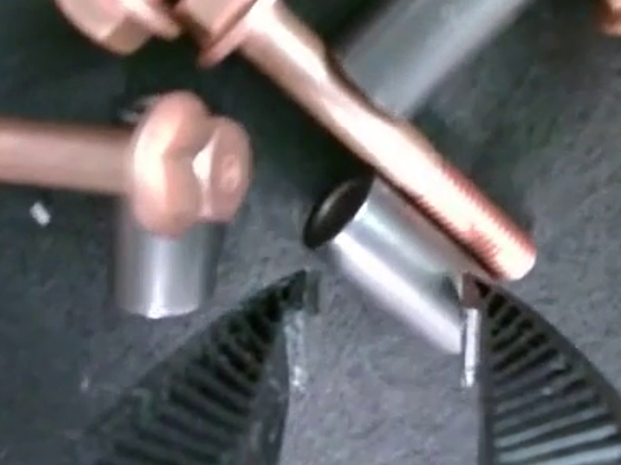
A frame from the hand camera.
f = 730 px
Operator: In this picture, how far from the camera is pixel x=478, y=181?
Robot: 12.4 centimeters
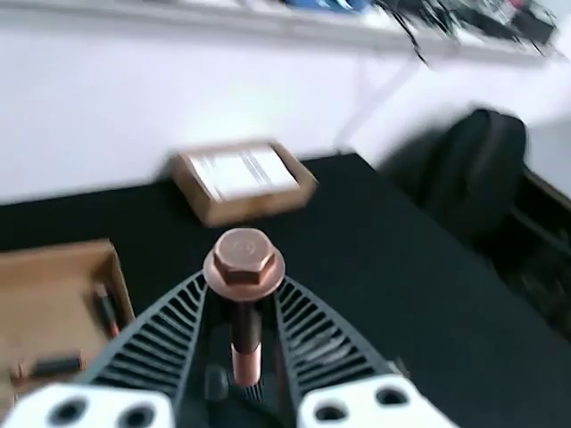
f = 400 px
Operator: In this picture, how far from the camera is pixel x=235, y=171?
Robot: 57.4 centimeters
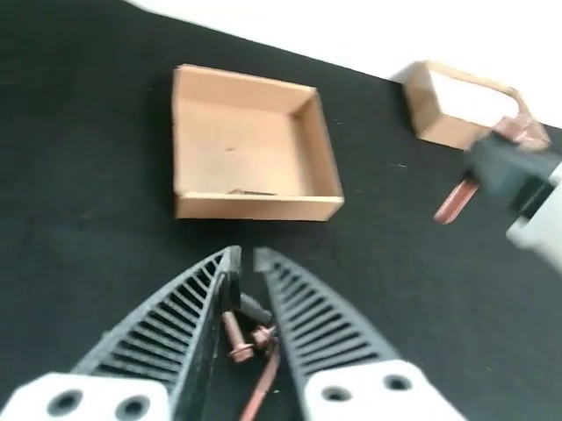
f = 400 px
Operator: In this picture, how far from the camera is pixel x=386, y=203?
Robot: 42.3 centimeters
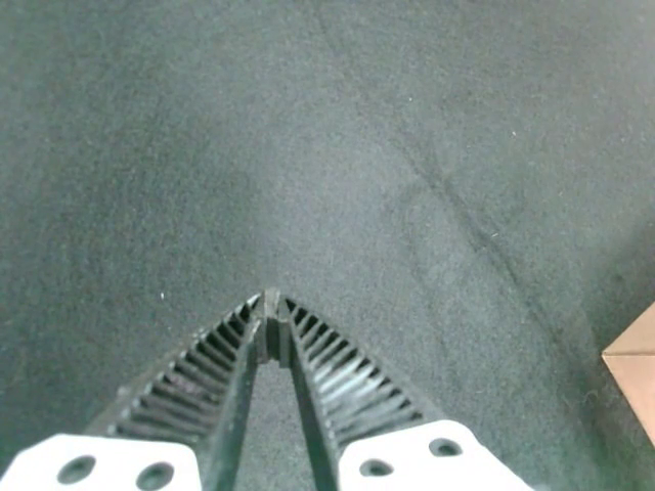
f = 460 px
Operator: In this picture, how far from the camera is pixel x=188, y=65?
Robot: 17.4 centimeters
